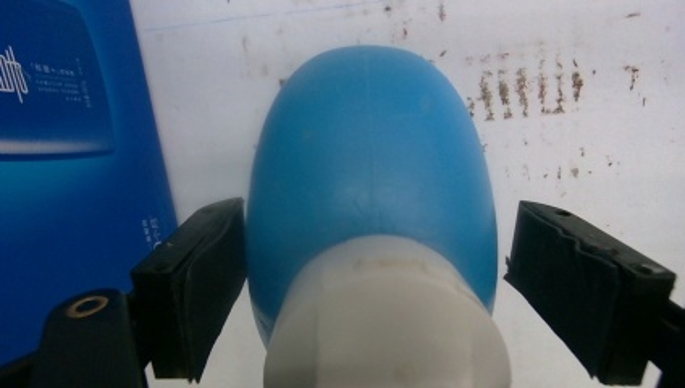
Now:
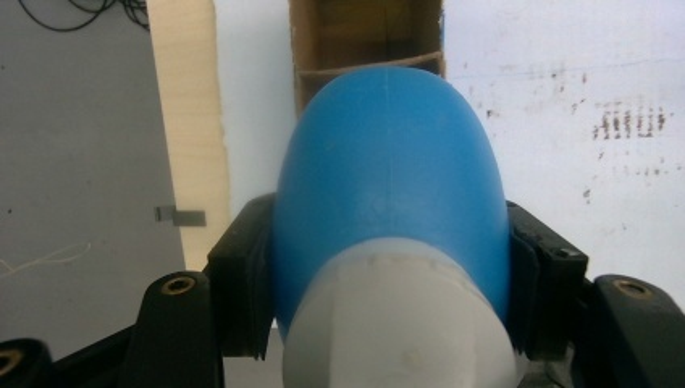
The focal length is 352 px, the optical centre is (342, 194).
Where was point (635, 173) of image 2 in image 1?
[541, 176]
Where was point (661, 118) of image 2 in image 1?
[577, 80]
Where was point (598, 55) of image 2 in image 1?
out of view
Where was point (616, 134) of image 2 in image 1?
[505, 112]
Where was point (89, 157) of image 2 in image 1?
out of view
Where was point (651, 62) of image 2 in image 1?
out of view
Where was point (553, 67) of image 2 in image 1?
out of view
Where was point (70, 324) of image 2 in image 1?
out of view
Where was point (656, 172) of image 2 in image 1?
[574, 172]
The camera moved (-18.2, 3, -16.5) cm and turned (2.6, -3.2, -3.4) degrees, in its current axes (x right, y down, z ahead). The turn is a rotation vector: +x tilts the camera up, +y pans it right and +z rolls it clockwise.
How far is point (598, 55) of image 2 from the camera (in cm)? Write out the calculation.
Same point in image 1: out of view, so can't triangulate
Depth ≈ 36.7 cm
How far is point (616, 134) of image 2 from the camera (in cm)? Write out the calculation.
Same point in image 1: (505, 112)
Lens distortion: small
Corrected for the turn = (505, 112) rotated by (-2.6, 3.2, 3.4) degrees = (532, 137)
Parallax in x = 532 − 616 = -84 px
Pixels from centre = 532 − 342 = 190 px
Depth = (focal length × move right − pixels from centre × move ahead) / parallax = (352 × (-18.2) − 190 × (-16.5)) / (-84) = (-6406.4 − (-3135)) / (-84) = -3271.4 / (-84) = 38.9 cm
